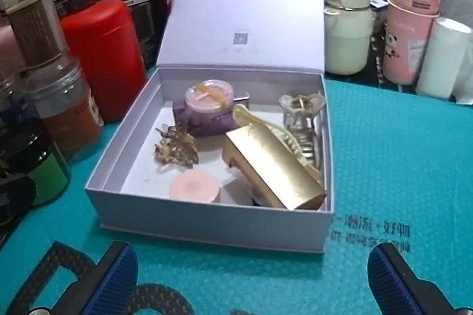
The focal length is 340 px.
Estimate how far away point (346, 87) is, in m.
0.491
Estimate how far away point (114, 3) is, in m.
0.391
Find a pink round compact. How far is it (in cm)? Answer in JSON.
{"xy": [193, 188], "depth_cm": 33.0}
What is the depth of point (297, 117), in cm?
37.5
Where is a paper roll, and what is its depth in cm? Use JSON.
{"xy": [445, 57], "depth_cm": 44.6}
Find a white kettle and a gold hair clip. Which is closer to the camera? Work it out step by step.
White kettle: at (348, 25), depth ≈ 47.2 cm
Gold hair clip: at (176, 149), depth ≈ 38.8 cm
Comparison: 38.8 < 47.2
Answer: gold hair clip
